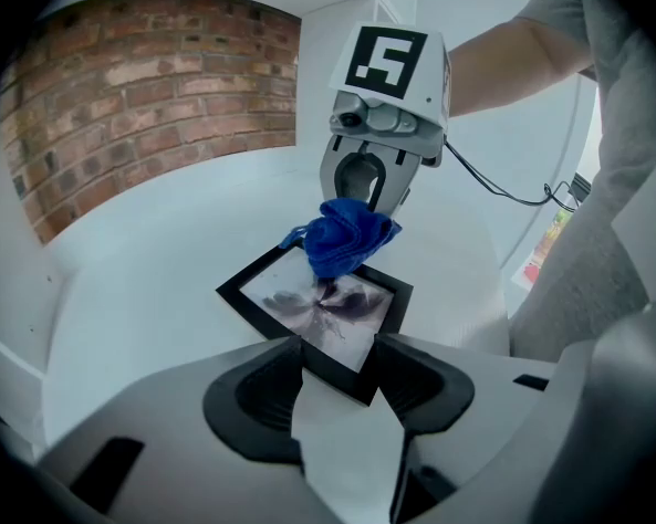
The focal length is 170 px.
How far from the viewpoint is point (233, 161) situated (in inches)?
13.62

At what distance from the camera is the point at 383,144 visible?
119mm

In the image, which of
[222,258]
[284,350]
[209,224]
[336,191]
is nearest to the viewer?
[284,350]

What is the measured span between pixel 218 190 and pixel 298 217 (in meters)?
0.260

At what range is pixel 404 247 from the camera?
8.31 inches

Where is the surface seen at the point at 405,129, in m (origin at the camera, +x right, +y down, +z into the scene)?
(0.059, -0.102, 0.099)

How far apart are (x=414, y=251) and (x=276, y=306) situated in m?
0.179

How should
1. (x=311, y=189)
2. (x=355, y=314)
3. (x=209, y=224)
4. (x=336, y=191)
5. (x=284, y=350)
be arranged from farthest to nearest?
(x=311, y=189), (x=209, y=224), (x=336, y=191), (x=355, y=314), (x=284, y=350)

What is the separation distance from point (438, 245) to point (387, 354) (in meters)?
0.194

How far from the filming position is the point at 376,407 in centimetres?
8.6

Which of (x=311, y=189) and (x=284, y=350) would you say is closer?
(x=284, y=350)

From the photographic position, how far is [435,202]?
358 mm

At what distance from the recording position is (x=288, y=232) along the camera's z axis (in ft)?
0.741

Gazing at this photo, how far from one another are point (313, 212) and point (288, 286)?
6.43 inches

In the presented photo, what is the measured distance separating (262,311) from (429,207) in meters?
0.385

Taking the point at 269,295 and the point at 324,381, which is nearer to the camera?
the point at 324,381

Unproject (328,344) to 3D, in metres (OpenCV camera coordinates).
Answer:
(0.000, 0.060, 0.114)

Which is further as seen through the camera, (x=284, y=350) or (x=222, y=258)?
(x=222, y=258)

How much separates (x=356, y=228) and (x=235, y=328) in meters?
0.127

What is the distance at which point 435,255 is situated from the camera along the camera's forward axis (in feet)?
0.654

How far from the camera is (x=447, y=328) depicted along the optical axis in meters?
0.124

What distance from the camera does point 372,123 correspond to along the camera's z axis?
0.349 feet

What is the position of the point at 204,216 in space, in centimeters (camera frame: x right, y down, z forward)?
(-22.8, -8.2, 26.2)
